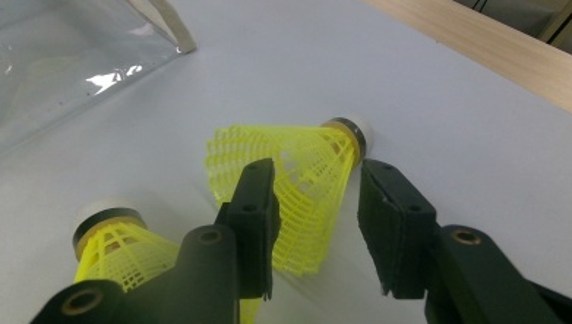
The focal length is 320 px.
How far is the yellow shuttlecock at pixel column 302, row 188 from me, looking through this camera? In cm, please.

15.6 centimetres

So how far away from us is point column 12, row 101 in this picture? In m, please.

0.189 metres

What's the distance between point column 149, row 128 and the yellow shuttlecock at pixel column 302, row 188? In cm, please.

9.5 centimetres

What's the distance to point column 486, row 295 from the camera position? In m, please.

0.052 metres

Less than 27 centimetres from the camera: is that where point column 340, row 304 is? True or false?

true

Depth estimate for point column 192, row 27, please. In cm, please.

23.5 centimetres

